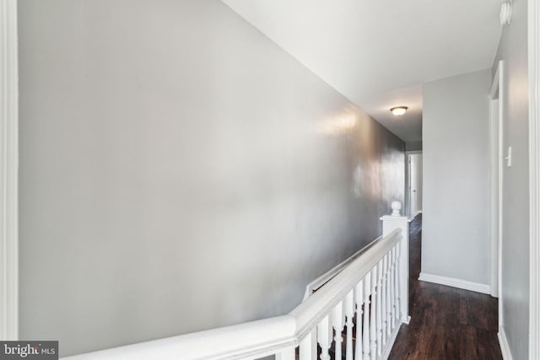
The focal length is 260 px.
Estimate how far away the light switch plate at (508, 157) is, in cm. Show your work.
Edges: (508, 146), (508, 167)
Actual size: about 12.8 cm
Size in the image = 167 - 146 = 21 px
Distance = focal length * actual size / size in the image = 260 * 12.8 / 21 = 158.5 cm
